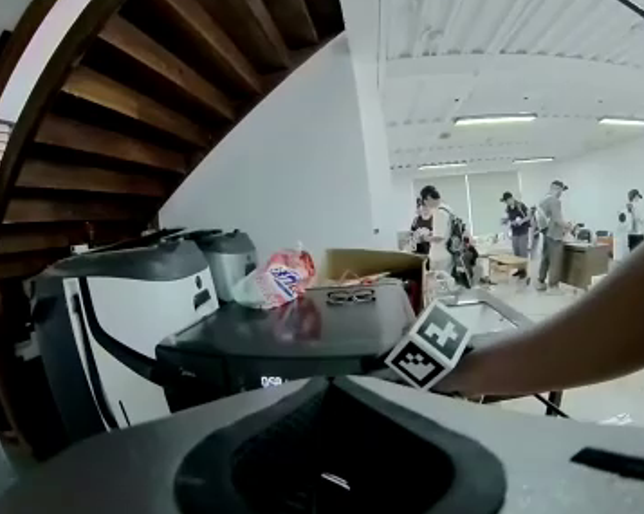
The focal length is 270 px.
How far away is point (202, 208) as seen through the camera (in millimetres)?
2009

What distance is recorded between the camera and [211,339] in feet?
1.968

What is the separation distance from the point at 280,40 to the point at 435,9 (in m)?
1.197

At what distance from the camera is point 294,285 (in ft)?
2.881

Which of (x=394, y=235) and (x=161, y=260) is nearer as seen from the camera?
(x=161, y=260)

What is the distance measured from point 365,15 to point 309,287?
65.13 inches

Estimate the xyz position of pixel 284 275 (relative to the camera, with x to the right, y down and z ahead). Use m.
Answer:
(-0.120, 0.058, 0.859)

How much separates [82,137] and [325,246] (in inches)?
64.36

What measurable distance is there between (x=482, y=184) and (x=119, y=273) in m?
5.558

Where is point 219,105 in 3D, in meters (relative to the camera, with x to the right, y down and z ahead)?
(-0.692, -1.014, 1.615)

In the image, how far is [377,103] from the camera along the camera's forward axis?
2.488m

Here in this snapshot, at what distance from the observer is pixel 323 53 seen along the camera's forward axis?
1.704m

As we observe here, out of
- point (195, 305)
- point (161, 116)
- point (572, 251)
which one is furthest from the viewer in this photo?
point (572, 251)

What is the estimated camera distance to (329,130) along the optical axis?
1.821 m

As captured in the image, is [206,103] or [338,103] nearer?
[206,103]

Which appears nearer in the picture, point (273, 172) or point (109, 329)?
point (109, 329)

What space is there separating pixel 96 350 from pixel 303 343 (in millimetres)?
730

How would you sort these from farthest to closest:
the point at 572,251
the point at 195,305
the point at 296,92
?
1. the point at 572,251
2. the point at 296,92
3. the point at 195,305

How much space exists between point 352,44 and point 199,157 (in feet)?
4.638

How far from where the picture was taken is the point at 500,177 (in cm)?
455.0

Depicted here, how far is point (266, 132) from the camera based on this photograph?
184.6 cm

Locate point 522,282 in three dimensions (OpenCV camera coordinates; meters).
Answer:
(3.312, 0.444, 3.928)

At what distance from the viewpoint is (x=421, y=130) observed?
149.66 inches
